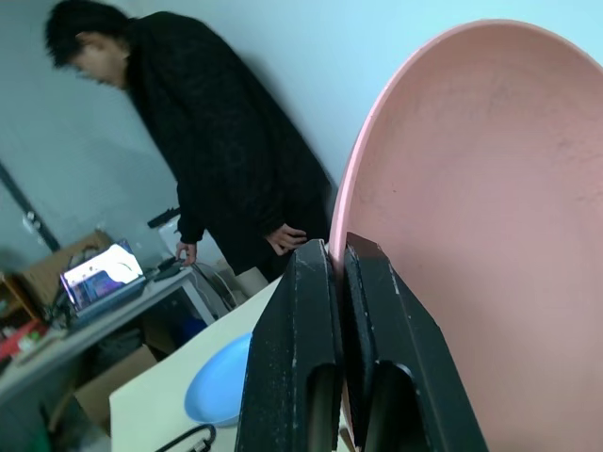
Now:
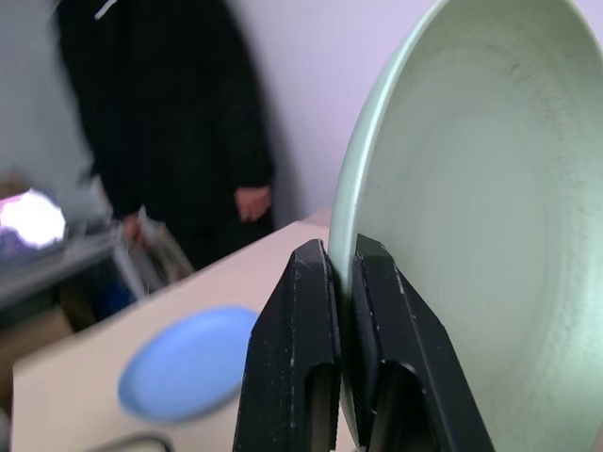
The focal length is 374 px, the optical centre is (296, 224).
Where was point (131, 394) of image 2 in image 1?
[195, 403]
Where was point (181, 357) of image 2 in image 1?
[235, 371]
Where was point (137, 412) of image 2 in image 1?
[200, 417]
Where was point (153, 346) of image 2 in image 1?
[212, 363]
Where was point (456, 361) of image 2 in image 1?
on the gripper
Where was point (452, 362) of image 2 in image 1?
on the gripper
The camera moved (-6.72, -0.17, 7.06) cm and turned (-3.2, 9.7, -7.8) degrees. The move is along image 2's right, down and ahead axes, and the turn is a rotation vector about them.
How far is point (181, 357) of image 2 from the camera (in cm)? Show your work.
Match in image 1: (235, 371)
Lens distortion: small
With the camera's turn undone = (235, 371) rotated by (3.2, -9.7, 7.8) degrees = (151, 340)
Disparity in x = 151 − 181 = -30 px
Pixels from centre = 151 − 296 = -145 px
Depth = (focal length × move right − pixels from centre × move ahead) ÷ disparity = (374 × (-6.72) − (-145) × 7.06) ÷ (-30) = (-2513.28 − (-1023.7)) ÷ (-30) = -1489.58 ÷ (-30) = 49.7 cm
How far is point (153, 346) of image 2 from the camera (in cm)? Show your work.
Match in image 1: (212, 363)
Lens distortion: small
With the camera's turn undone = (212, 363) rotated by (3.2, -9.7, 7.8) degrees = (127, 330)
Disparity in x = 127 − 153 = -26 px
Pixels from centre = 127 − 296 = -169 px
Depth = (focal length × move right − pixels from centre × move ahead) ÷ disparity = (374 × (-6.72) − (-169) × 7.06) ÷ (-26) = (-2513.28 − (-1193.14)) ÷ (-26) = -1320.14 ÷ (-26) = 50.8 cm
